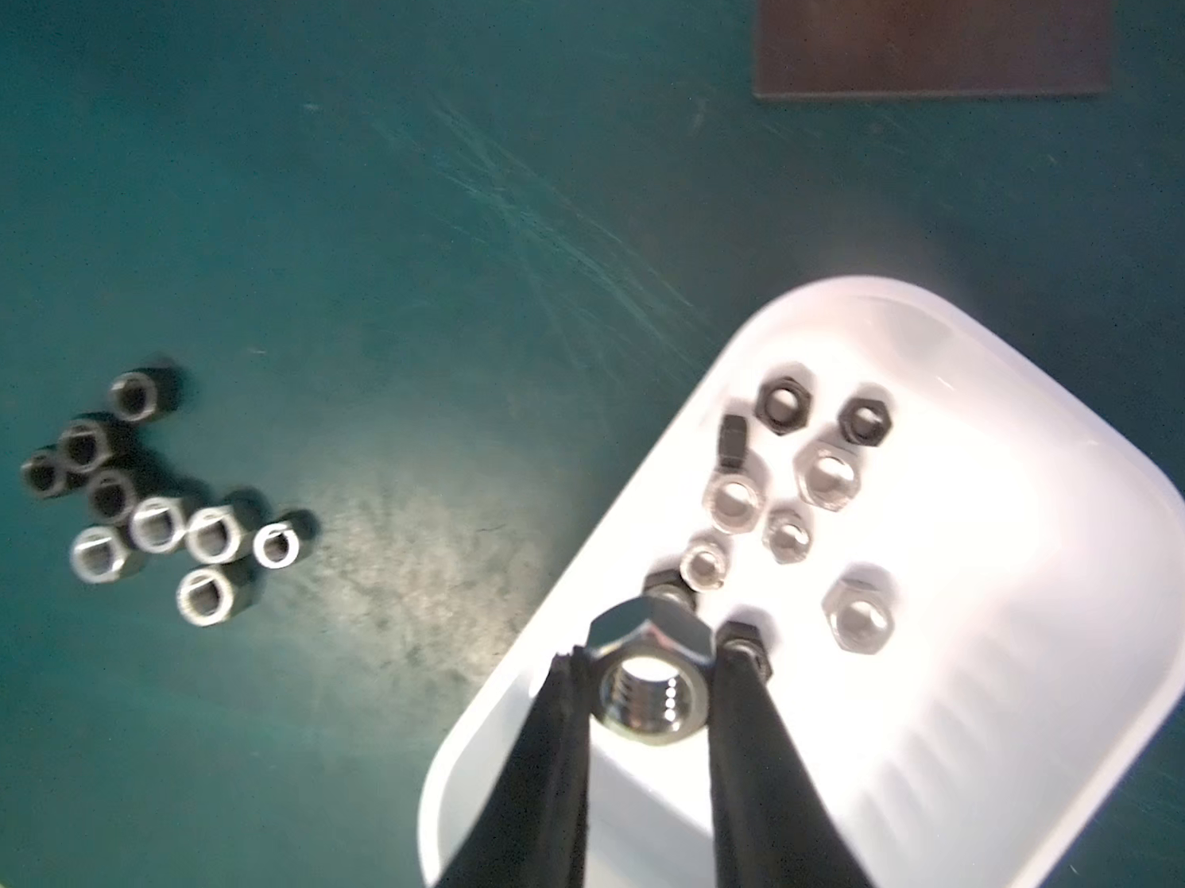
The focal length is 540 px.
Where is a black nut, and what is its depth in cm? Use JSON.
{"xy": [784, 402], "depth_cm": 22.2}
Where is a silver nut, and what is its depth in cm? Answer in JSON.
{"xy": [647, 640], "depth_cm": 9.0}
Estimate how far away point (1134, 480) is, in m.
0.165
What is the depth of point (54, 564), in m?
0.248
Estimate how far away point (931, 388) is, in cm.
19.5
